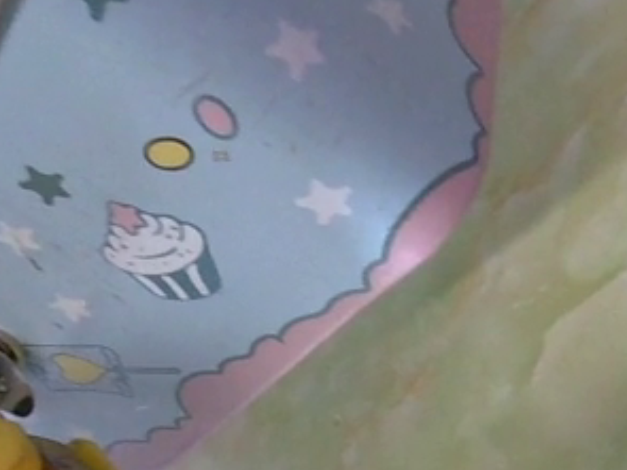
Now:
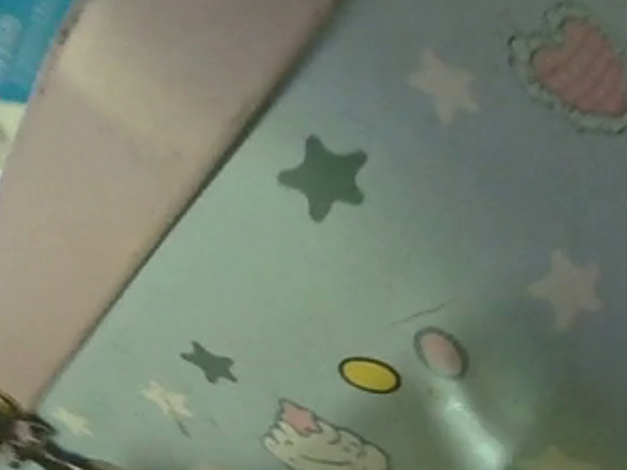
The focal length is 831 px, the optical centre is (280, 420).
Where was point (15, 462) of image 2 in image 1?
moved
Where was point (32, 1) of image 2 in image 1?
out of view
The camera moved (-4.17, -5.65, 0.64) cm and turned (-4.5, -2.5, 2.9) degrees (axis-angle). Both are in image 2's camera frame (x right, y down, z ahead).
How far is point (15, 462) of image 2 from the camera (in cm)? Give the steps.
In image 1: it moved, so can't triangulate
Depth by eye: about 14.0 cm
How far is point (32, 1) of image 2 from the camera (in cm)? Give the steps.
In image 1: out of view, so can't triangulate
Depth by eye: about 19.9 cm
